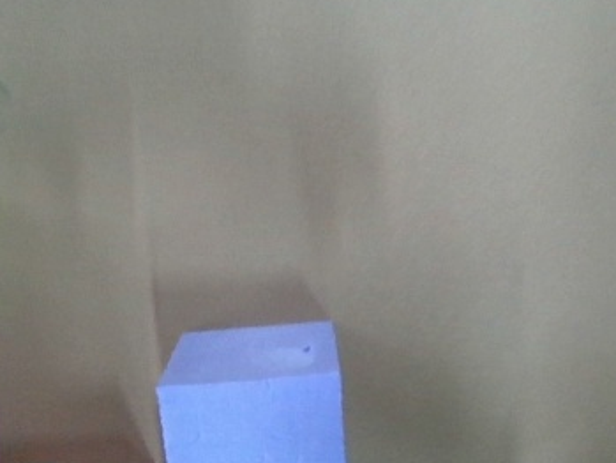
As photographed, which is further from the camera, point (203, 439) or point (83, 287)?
point (83, 287)

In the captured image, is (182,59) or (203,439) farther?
(182,59)

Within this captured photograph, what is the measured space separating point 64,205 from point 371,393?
0.14m

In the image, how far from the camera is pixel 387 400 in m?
0.28

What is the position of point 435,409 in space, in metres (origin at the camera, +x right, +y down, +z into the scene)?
(0.052, 0.072, 0.276)

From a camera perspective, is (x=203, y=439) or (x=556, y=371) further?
(x=556, y=371)

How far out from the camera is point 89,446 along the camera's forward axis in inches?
10.92

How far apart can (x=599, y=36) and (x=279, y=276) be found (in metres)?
0.15

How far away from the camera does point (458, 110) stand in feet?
0.85

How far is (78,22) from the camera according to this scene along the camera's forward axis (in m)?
0.25

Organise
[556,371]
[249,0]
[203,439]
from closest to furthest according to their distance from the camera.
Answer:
1. [203,439]
2. [249,0]
3. [556,371]

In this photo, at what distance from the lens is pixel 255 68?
0.26 meters

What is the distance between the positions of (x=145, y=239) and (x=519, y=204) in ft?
0.48

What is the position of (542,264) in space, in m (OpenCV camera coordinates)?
(0.092, 0.013, 0.268)

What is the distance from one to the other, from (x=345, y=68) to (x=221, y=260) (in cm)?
8.7

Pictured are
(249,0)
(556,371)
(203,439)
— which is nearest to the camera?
(203,439)

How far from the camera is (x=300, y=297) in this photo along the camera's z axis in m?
0.27

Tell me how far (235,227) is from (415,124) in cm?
7.9

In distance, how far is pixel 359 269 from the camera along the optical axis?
0.27 meters

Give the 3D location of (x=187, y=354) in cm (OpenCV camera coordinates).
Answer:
(-4.2, 4.3, 24.1)

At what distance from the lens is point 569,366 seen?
274 millimetres

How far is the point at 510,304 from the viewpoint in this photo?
0.27 metres

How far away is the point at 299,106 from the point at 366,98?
2.5 cm
